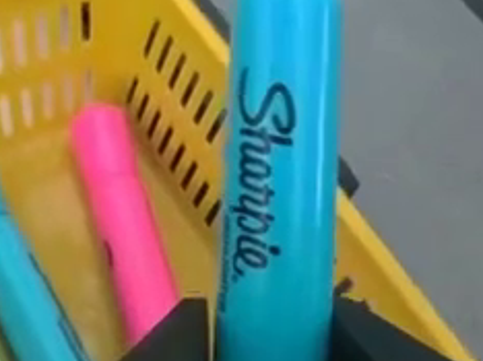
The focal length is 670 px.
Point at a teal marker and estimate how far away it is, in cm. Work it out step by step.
Pixel: (277, 141)
Endpoints: (224, 199), (336, 204)
Size in the image = √((336 − 224)² + (204 − 199)²) = 112 px
Actual size ≈ 1.6 cm
Distance from the camera = focal length × actual size / size in the image = 670 × 1.6 / 112 = 9.6 cm
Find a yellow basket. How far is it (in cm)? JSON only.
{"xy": [157, 58], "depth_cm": 20.0}
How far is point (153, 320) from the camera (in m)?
0.18
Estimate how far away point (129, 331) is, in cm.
18.3
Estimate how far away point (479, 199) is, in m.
1.37
